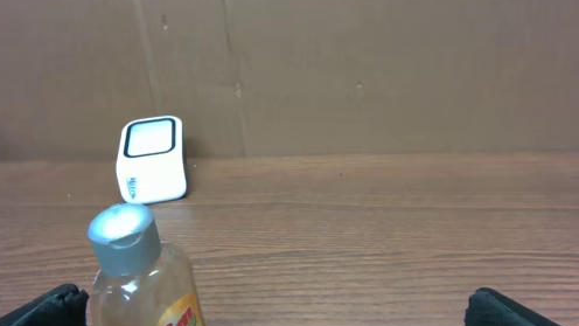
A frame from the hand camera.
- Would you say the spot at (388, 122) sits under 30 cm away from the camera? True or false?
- false
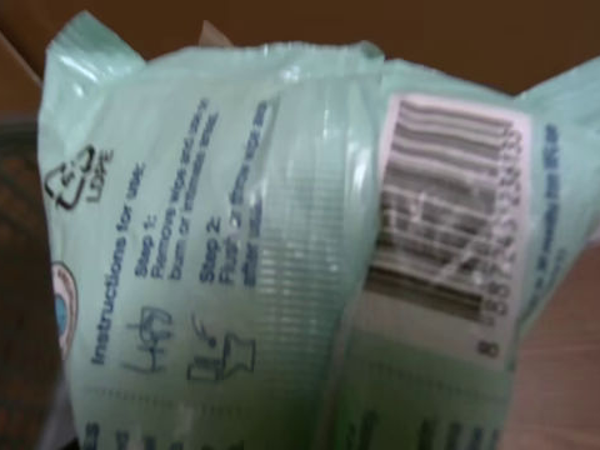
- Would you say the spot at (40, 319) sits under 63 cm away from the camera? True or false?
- true
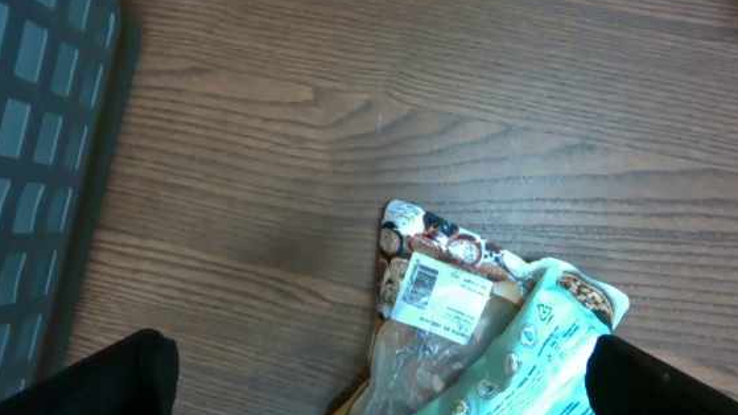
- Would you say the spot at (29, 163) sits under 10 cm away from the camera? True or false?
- false
